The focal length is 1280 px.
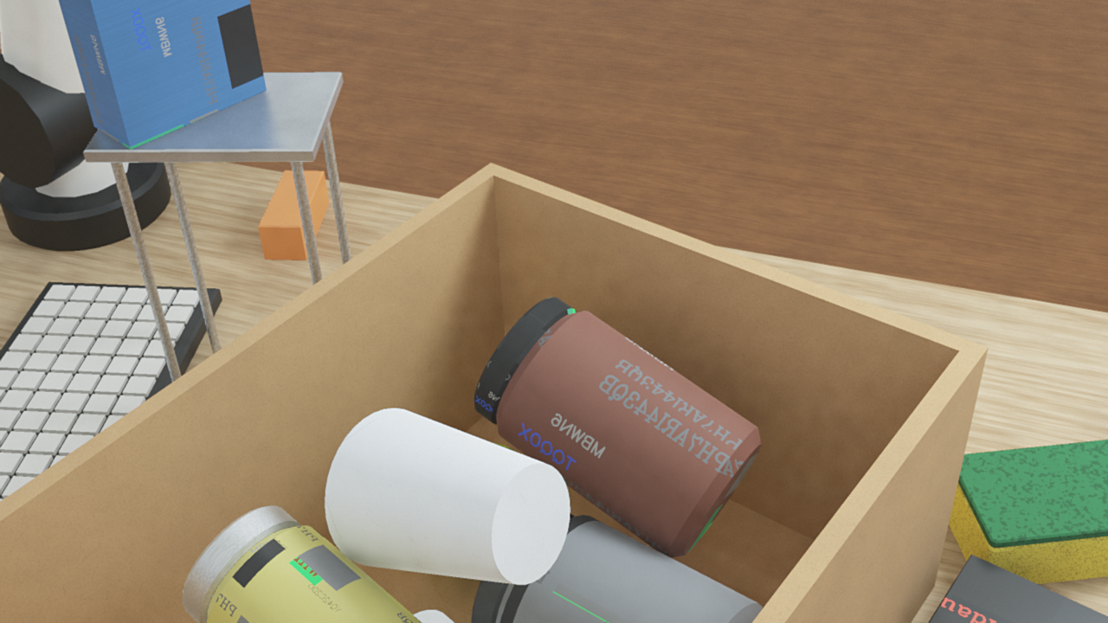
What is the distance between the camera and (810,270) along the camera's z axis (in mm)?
942

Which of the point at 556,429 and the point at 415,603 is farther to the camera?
the point at 415,603

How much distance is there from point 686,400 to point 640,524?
0.065m

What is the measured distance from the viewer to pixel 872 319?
2.045 feet

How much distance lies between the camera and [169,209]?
1.035 metres

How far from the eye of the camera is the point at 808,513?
28.45 inches

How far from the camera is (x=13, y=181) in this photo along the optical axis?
976mm

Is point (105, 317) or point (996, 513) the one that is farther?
point (105, 317)

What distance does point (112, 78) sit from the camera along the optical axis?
0.663 m

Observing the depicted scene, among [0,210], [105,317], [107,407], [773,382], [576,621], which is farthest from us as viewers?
[0,210]

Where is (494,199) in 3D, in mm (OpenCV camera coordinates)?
(-34, -65, 747)

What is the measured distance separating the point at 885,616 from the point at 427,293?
29.9cm

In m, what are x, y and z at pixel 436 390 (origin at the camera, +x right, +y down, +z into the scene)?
(-0.070, 0.047, 0.768)

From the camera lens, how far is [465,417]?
0.806m

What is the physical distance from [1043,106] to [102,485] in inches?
92.16

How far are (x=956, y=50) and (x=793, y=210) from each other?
0.743 meters

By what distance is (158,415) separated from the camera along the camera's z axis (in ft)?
1.927

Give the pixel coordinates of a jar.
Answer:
(616,424)
